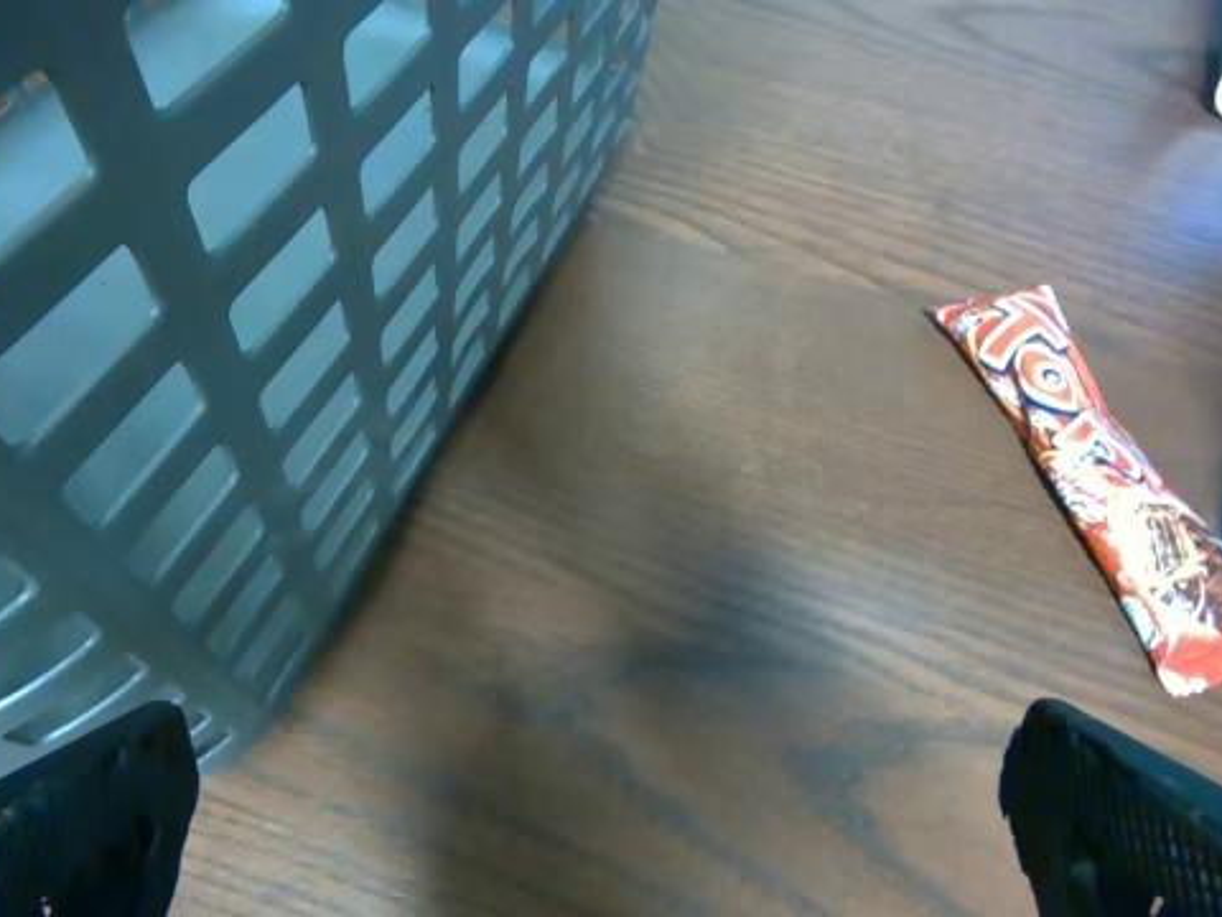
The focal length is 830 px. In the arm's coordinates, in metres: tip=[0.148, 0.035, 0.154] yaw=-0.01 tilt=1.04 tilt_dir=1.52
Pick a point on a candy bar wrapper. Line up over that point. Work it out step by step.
Candy bar wrapper: pixel (1220, 632)
Going straight down, the gripper lands at: (540, 896)
Offset right in the image ≈ 0.221 m
Offset up in the image ≈ 0.077 m
Image right, in the arm's axes = (cos(yaw), sin(yaw)) = (cos(-0.01), sin(-0.01)) = (1.000, -0.010)
Image up, in the arm's axes = (-sin(yaw), cos(yaw)) = (0.010, 1.000)
Move = offset right * image right + offset up * image up = 0.221 * (1.000, -0.010) + 0.077 * (0.010, 1.000) = (0.222, 0.075) m
New position = tip + move = (0.148, 0.035) + (0.222, 0.075) = (0.370, 0.110) m
Distance to move = sqrt(0.222^2 + 0.075^2) = 0.234 m
Lined up before moving (within 0.02 m)? 0.234 >= 0.02, so no
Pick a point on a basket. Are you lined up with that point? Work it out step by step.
Basket: pixel (166, 227)
Going straight down, the gripper lands at: (540, 896)
Offset right in the image ≈ -0.060 m
Offset up in the image ≈ 0.065 m
Image right, in the arm's axes = (cos(yaw), sin(yaw)) = (cos(-0.01), sin(-0.01)) = (1.000, -0.010)
Image up, in the arm's axes = (-sin(yaw), cos(yaw)) = (0.010, 1.000)
Move = offset right * image right + offset up * image up = -0.060 * (1.000, -0.010) + 0.065 * (0.010, 1.000) = (-0.059, 0.066) m
New position = tip + move = (0.148, 0.035) + (-0.059, 0.066) = (0.089, 0.101) m
Distance to move = sqrt((-0.059)^2 + 0.066^2) = 0.089 m
Lined up (within 0.02 m)? 0.089 >= 0.02, so no
